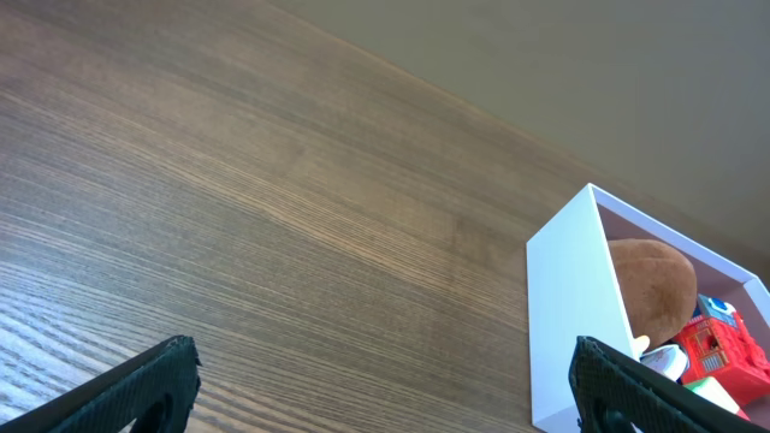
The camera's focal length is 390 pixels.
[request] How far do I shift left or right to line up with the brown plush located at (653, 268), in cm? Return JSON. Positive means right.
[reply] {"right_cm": 21.7}
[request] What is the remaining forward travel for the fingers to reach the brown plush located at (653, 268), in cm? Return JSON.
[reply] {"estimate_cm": 19.2}
